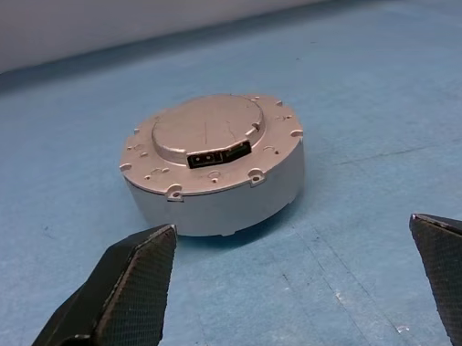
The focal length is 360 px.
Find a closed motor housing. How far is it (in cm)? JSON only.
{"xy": [213, 164], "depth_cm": 17.2}
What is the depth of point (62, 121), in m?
0.332
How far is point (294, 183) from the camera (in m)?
0.182
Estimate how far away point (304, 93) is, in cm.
31.1
